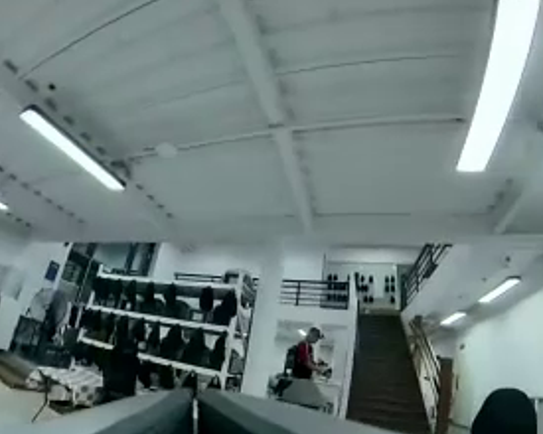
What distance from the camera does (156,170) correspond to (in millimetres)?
3072

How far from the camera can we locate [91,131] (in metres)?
2.519

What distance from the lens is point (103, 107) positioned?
2.258m

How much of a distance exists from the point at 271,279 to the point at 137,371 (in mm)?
1774

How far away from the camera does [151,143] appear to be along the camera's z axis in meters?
2.665

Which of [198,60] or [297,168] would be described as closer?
[198,60]

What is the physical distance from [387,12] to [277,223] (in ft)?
8.298

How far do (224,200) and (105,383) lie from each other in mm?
2371

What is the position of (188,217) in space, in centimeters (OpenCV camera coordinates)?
(-113.3, 0.7, 400.4)

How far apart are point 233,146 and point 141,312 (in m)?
2.056

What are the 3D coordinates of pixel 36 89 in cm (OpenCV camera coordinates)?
(-197.6, -119.2, 199.9)

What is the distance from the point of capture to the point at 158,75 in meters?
1.990

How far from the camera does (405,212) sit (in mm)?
3312

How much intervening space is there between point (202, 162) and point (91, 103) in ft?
3.886

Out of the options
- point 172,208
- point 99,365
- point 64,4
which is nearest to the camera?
point 64,4

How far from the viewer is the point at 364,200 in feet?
10.530

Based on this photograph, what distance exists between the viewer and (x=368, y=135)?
7.900 feet

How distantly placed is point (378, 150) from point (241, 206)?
169.5cm

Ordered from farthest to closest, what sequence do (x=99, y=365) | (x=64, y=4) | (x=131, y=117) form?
(x=99, y=365) → (x=131, y=117) → (x=64, y=4)

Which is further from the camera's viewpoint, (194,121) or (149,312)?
(149,312)

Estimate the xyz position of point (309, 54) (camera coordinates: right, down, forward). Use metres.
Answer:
(0.269, -1.027, 1.832)

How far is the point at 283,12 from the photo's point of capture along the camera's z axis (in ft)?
5.225

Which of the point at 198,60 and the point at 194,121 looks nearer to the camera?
the point at 198,60
